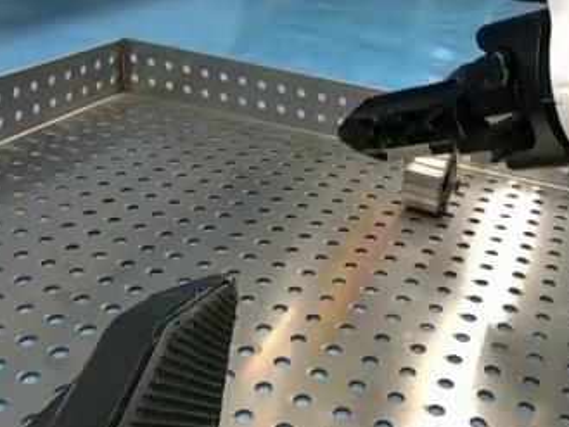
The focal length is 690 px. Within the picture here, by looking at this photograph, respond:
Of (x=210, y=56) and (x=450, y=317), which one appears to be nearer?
(x=450, y=317)

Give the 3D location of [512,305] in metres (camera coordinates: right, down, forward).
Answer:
(0.103, 0.042, 0.299)

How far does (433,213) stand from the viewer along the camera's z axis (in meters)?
0.378

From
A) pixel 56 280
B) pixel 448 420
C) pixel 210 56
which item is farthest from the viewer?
pixel 210 56

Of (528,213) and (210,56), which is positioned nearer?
(528,213)

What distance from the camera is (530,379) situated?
0.258 m

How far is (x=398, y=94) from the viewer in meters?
0.313

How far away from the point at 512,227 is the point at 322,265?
0.380 ft

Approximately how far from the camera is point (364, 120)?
12.86 inches

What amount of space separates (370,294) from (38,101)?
0.277 meters

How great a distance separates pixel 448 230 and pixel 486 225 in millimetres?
23

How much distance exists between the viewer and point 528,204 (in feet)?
1.290

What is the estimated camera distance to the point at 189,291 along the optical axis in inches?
3.80

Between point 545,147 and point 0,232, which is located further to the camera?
point 0,232

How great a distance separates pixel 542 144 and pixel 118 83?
359 millimetres

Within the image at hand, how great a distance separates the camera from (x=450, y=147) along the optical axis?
30.2 cm

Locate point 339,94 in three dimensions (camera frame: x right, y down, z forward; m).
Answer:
(0.039, -0.081, 0.464)

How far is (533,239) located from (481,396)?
0.132 m

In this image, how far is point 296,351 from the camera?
267mm

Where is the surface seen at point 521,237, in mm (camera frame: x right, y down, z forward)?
(128, 14, 355)

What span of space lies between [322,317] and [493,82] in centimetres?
12.0

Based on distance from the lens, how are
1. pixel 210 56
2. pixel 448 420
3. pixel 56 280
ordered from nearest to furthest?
pixel 448 420 < pixel 56 280 < pixel 210 56

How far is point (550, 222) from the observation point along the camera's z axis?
0.373 meters
